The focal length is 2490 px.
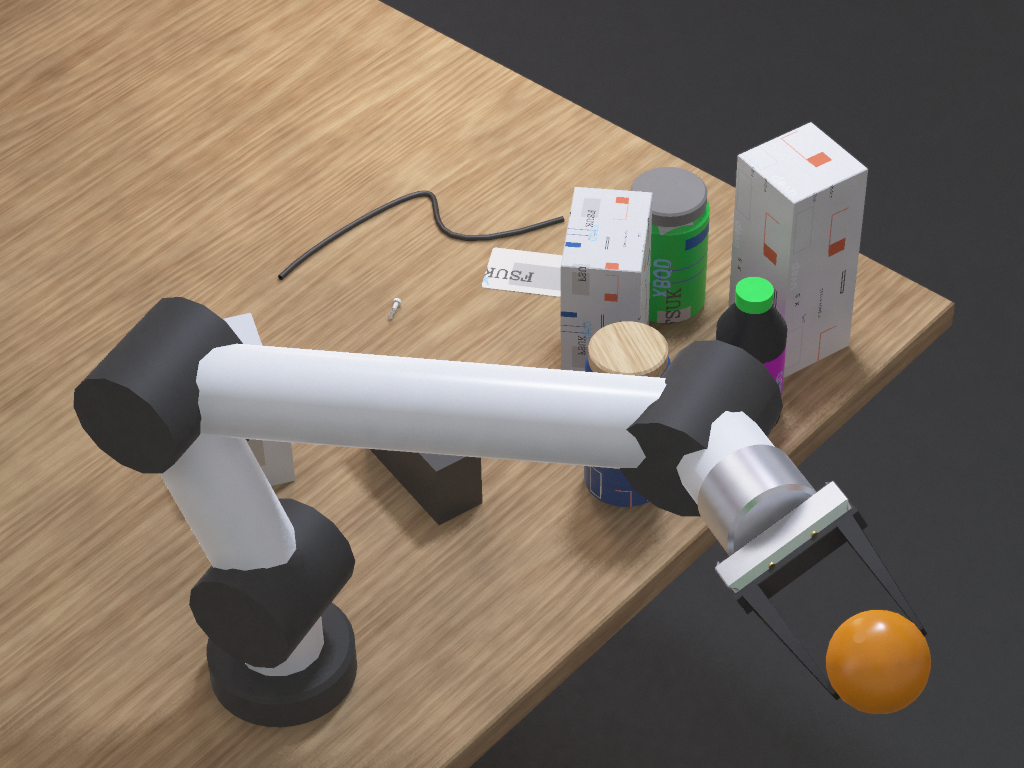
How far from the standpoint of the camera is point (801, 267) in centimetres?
203.0

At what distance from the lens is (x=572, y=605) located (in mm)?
1936

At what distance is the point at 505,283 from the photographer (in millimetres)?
2202

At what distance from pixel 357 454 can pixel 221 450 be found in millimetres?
333

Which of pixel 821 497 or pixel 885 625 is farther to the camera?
pixel 821 497

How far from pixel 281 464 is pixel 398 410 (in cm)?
33.8

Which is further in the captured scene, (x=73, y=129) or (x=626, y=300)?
(x=73, y=129)

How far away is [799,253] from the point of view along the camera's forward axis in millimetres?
2016

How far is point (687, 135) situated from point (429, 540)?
1561mm

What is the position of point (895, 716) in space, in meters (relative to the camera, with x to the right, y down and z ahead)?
(0.418, 0.363, 2.720)

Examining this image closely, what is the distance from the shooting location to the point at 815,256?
6.666ft

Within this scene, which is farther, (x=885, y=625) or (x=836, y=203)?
(x=836, y=203)

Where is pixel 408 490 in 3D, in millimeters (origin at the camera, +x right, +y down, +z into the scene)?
(-84, 86, 2023)

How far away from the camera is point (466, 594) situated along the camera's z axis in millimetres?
1946

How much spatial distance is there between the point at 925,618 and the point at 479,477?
982mm

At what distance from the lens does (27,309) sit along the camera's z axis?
218.8 cm

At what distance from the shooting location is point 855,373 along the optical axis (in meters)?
2.12
